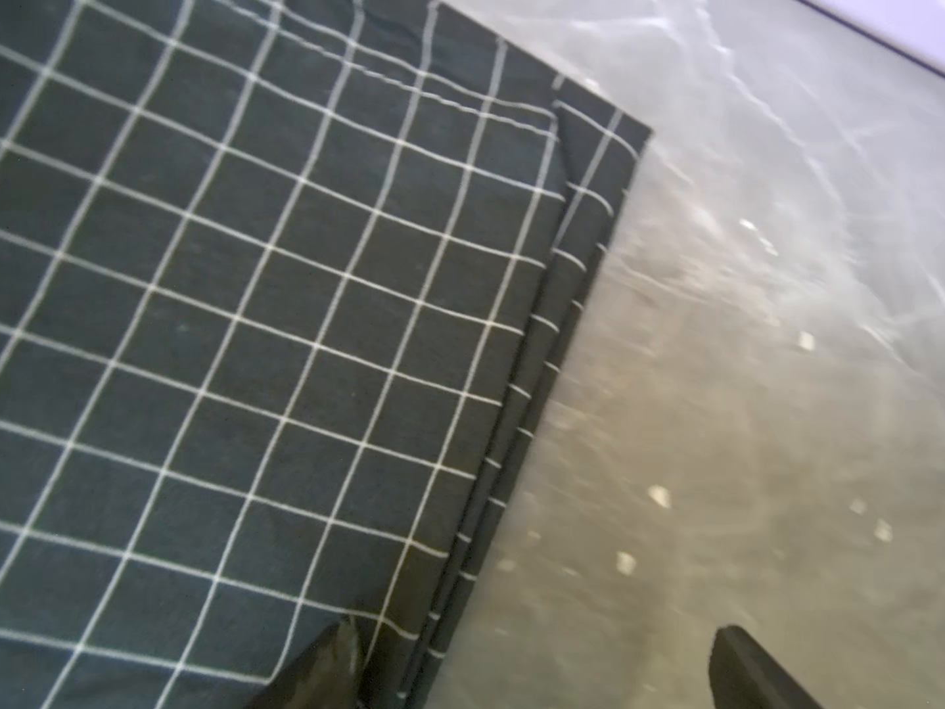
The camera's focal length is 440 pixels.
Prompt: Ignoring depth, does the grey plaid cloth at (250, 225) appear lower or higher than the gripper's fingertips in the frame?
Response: higher

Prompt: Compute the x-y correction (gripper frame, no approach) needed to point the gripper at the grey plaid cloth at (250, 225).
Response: left by 2.5 inches / up by 3.0 inches

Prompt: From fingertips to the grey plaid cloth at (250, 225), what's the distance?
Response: 4.2 inches

